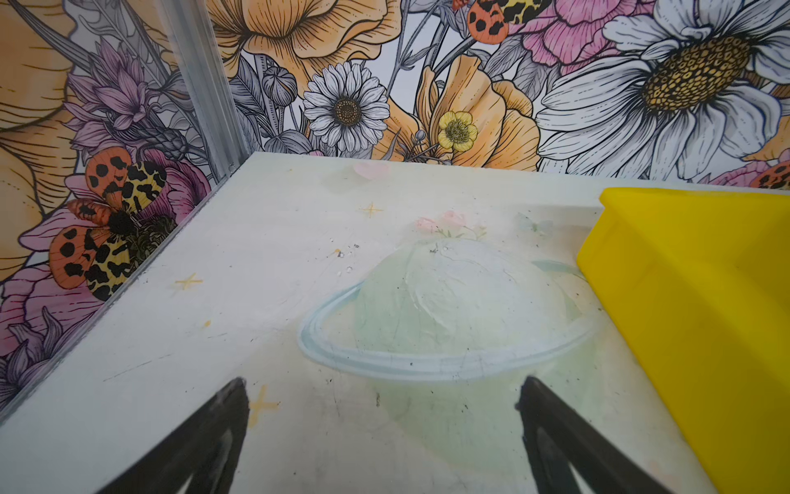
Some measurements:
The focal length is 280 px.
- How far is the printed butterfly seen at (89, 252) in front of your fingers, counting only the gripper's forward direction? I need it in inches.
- ~7.0 inches
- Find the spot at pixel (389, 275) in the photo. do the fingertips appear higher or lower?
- lower
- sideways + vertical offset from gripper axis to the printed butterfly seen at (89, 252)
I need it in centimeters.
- left: 28.7 centimeters, then down: 4.5 centimeters
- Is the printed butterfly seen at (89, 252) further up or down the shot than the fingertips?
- up
